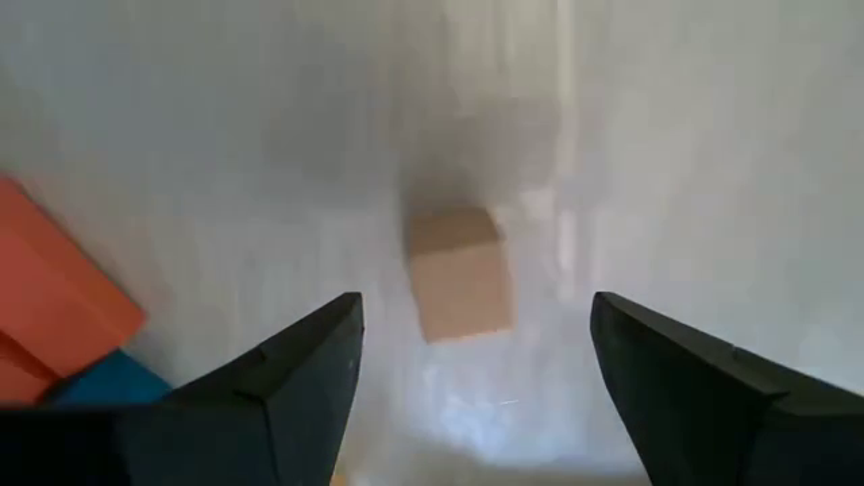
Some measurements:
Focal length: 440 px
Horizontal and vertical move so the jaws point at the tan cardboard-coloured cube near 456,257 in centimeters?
Roughly 0.3cm to the left and 0.8cm up.

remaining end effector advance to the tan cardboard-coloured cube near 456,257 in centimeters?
2.0cm more.

